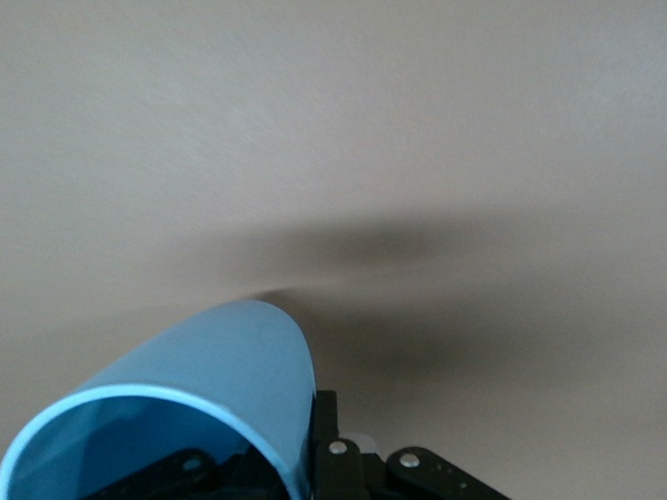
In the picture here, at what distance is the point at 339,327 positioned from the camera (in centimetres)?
24.4

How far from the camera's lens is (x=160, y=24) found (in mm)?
207

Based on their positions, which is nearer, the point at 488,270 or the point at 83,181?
the point at 83,181

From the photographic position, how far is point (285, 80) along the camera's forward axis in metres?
0.22

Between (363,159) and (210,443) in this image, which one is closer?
(210,443)

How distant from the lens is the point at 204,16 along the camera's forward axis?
20.7cm

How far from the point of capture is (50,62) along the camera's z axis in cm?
20.6

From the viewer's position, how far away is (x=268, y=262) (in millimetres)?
233

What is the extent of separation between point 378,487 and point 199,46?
205mm

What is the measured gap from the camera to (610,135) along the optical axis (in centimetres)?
23.4

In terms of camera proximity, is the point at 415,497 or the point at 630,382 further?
the point at 630,382

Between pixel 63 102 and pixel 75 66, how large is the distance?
18mm

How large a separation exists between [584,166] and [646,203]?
4.6 centimetres

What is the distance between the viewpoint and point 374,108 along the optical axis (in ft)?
0.73

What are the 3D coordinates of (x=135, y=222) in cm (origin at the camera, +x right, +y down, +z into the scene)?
(-10.3, -1.4, 22.4)

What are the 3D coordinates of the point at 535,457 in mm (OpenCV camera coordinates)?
(130, 134, 271)

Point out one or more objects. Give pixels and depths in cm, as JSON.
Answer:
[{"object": "blue cup", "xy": [197, 394], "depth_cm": 10.2}]

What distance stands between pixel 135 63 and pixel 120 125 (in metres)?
0.03
